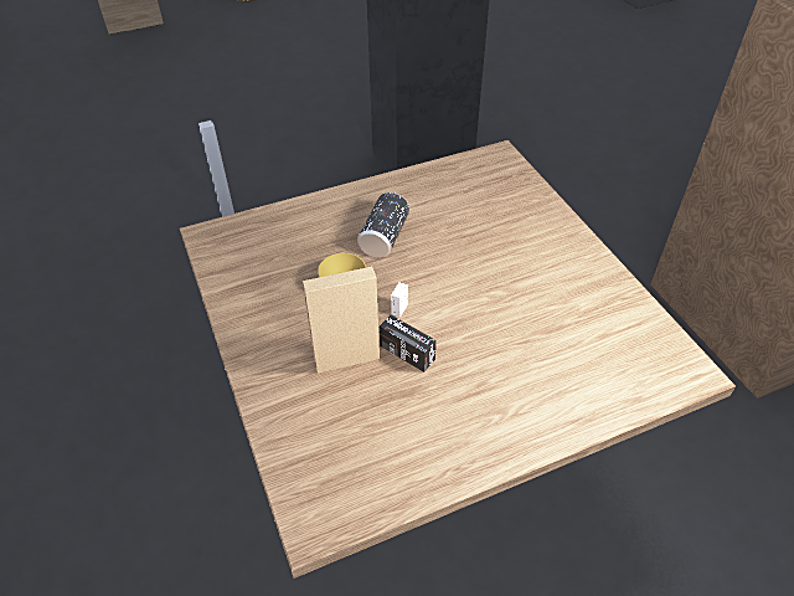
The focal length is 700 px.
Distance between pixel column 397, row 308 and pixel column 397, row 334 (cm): 8.9 cm
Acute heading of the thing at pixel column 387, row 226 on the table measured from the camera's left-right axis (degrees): 72°
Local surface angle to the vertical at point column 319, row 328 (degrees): 0°
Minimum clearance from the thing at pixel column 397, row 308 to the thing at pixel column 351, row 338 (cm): 7.7 cm
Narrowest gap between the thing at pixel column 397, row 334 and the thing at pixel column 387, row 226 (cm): 17.5 cm
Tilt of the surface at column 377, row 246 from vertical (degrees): 0°
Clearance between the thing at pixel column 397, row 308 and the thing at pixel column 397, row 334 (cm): 4.1 cm
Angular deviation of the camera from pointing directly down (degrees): 43°
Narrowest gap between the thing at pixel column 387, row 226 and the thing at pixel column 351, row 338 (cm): 20.5 cm
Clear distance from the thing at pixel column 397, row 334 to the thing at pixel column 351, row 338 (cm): 0.7 cm
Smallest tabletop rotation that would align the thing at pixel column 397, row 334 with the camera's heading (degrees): 53°
